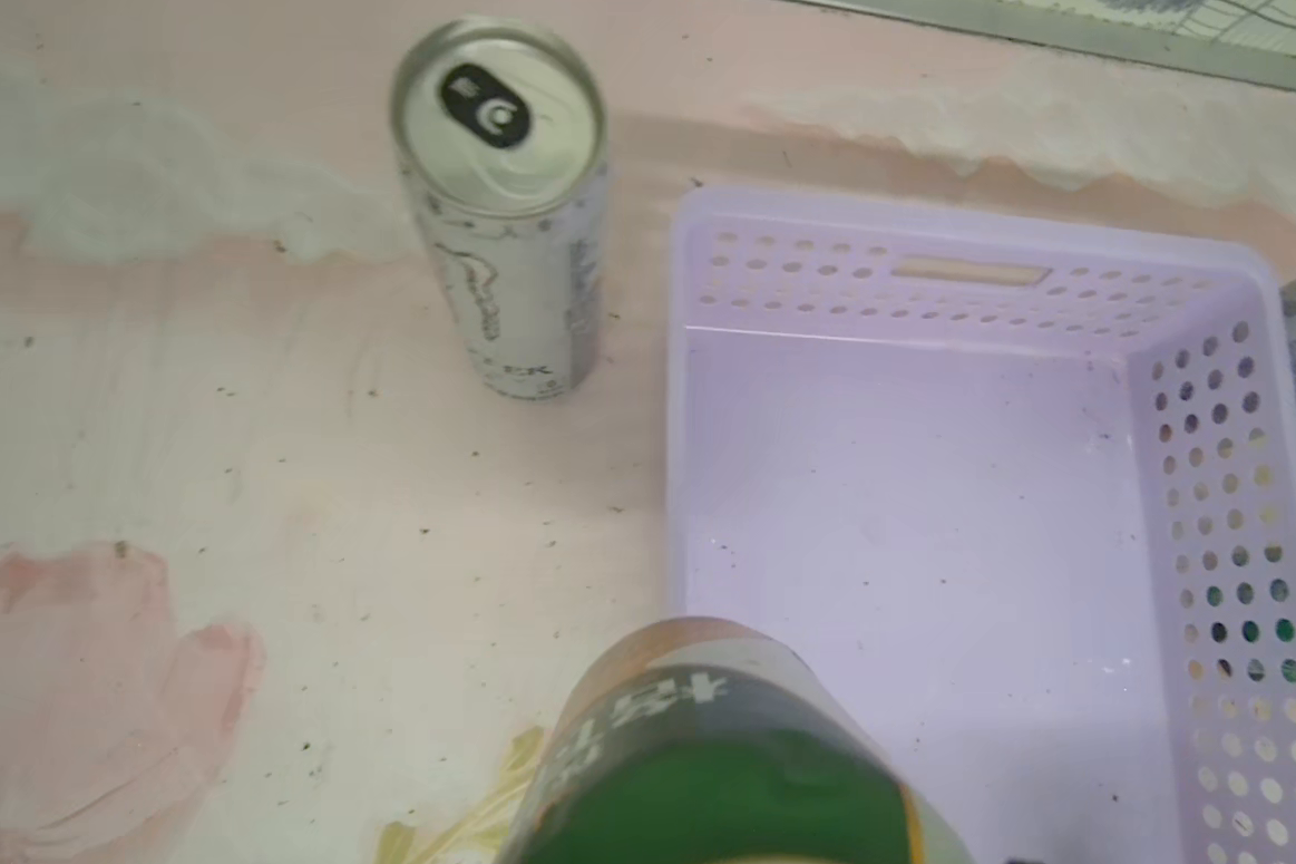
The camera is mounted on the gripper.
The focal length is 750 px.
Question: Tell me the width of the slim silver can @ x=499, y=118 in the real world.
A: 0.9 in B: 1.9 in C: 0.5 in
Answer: B

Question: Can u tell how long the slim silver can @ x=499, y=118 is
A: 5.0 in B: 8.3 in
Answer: A

